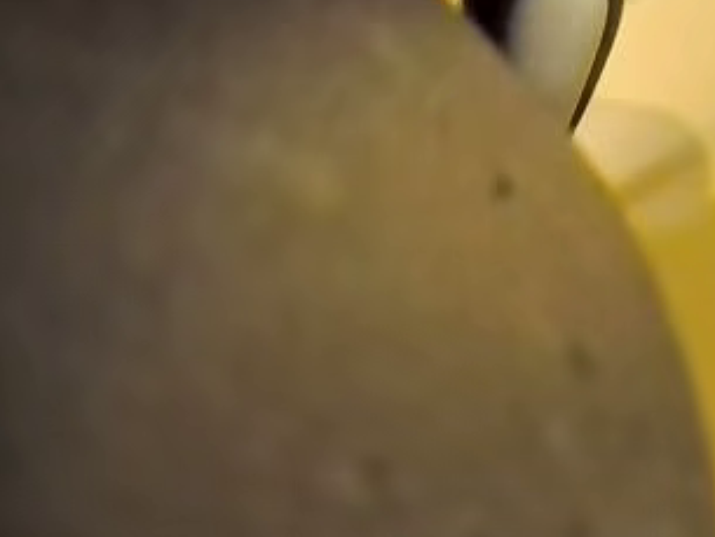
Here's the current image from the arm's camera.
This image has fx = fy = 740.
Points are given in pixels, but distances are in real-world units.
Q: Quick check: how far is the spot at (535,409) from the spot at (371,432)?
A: 1.2 cm.
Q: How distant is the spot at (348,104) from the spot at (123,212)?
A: 1.7 cm.
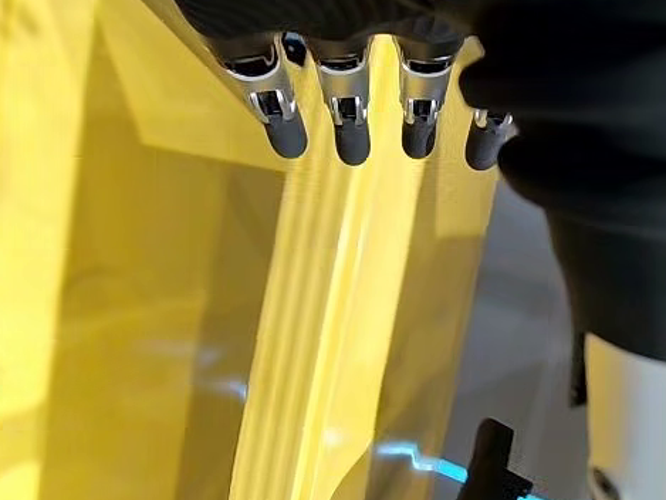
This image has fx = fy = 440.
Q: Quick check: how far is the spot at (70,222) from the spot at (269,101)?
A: 35.9 cm.
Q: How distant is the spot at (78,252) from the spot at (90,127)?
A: 11.5 cm.
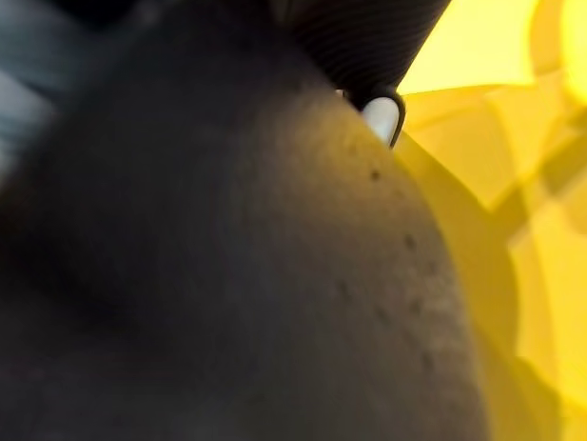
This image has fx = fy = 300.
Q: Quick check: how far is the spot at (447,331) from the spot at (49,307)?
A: 6.2 cm.
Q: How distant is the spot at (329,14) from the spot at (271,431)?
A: 6.9 cm.
